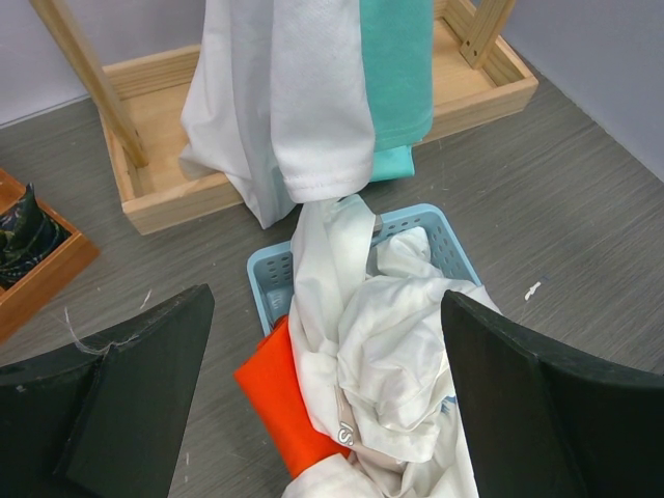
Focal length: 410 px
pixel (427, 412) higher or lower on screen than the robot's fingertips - Lower.
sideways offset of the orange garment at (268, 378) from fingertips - Left 4.8 centimetres.
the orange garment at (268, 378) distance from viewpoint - 31.9 centimetres.
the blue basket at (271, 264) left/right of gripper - Left.
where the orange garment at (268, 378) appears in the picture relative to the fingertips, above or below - Below.
